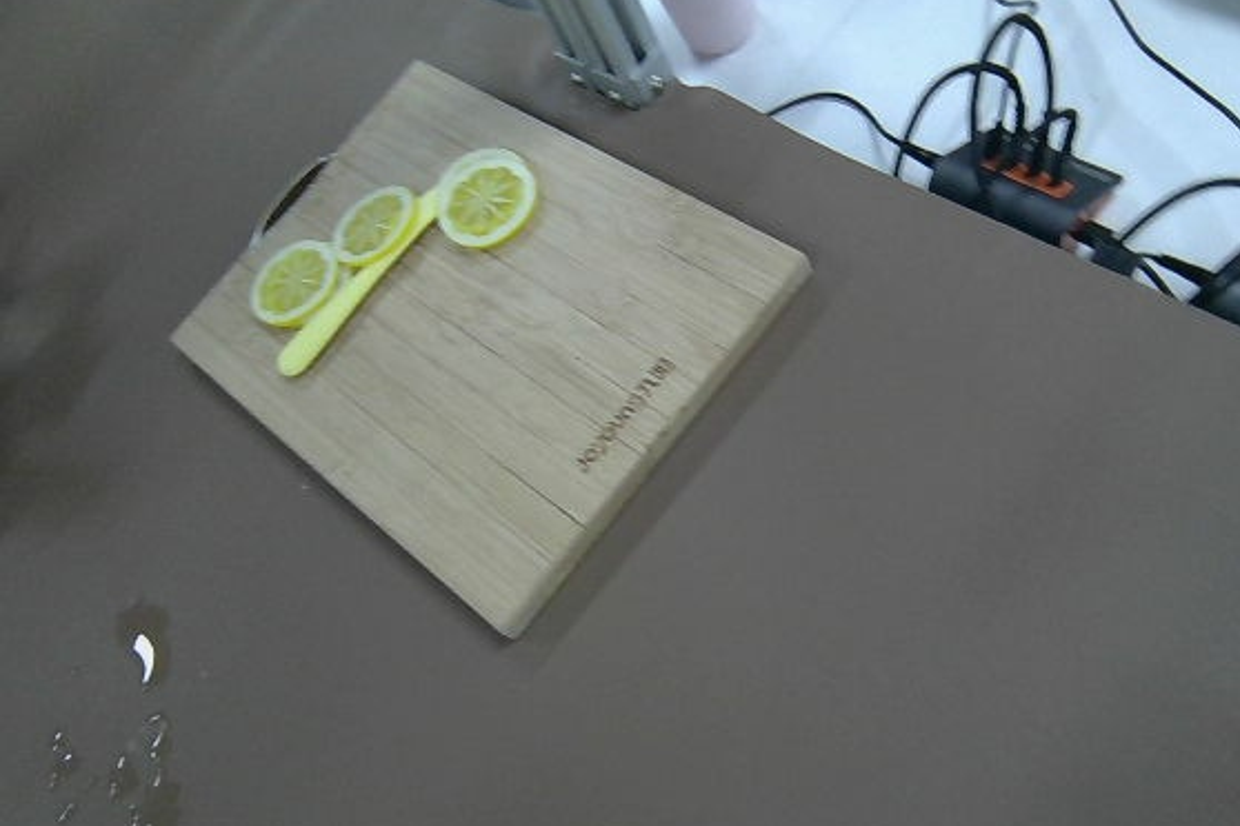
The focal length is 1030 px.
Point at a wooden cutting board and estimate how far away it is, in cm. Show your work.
Position in the image: (505, 387)
Edges: (340, 492), (608, 157)
Size in pixels = √((608 - 340)² + (492 - 157)²) = 429 px
Actual size ≈ 23.7 cm
Depth = focal length × actual size / size in pixels = 1030 × 23.7 / 429 = 56.9 cm
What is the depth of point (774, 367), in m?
0.513
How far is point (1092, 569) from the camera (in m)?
0.429
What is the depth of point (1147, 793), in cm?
39.2
